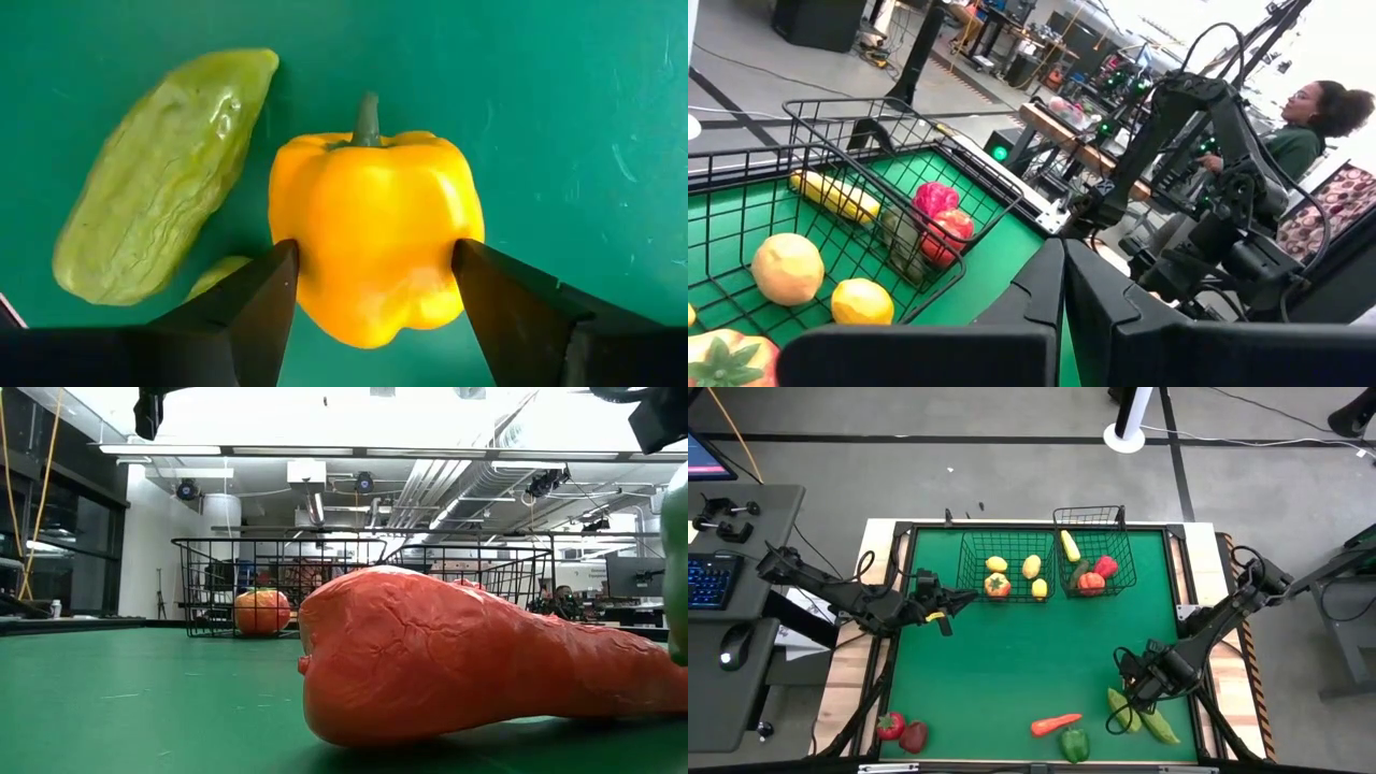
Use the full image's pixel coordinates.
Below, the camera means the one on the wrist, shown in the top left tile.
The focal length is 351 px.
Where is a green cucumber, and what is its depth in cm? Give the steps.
Pixel: (162, 177)
Edges: (83, 299), (242, 49)
Apparent size = √((242 - 83)² + (299 - 49)²) = 296 px
Actual size ≈ 10.7 cm
Distance from the camera = focal length × actual size / apparent size = 351 × 10.7 / 296 = 12.7 cm
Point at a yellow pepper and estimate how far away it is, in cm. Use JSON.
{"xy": [370, 242], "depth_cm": 9.8}
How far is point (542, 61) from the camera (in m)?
0.150
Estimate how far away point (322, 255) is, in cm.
10.0
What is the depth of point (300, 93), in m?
0.150
